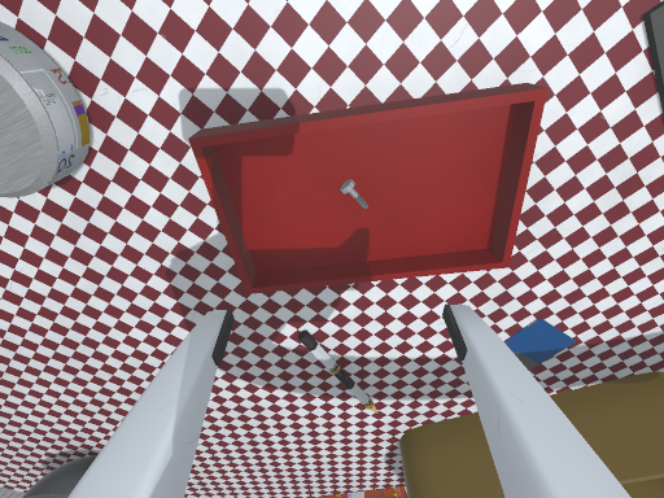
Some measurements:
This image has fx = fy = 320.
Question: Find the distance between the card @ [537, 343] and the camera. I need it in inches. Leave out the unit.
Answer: 11.5

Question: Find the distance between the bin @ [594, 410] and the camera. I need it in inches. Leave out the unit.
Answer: 12.3

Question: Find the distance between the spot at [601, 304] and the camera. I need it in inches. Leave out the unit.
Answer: 10.5

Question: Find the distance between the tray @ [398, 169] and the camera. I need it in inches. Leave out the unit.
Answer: 7.8

